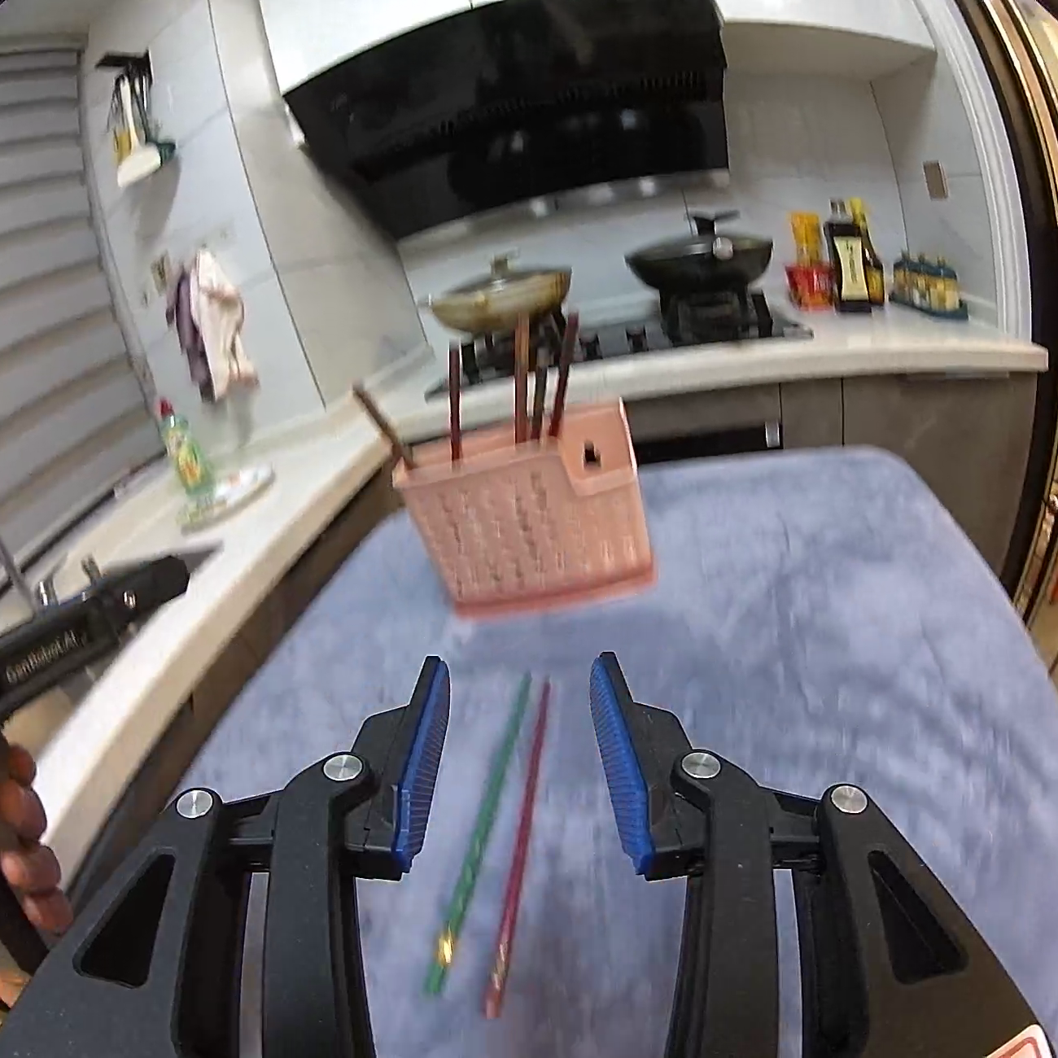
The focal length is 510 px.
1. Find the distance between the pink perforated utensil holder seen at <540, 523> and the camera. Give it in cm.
Roughly 39 centimetres.
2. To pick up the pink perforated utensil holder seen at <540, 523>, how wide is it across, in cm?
About 18 centimetres.
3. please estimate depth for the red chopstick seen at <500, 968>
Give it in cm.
19 centimetres from the camera.
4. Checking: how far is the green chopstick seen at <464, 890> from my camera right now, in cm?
23 centimetres.
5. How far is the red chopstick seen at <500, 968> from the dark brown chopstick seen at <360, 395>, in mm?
Best guess: 424 millimetres.
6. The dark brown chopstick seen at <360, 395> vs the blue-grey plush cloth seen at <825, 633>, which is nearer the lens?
Looks like the blue-grey plush cloth.
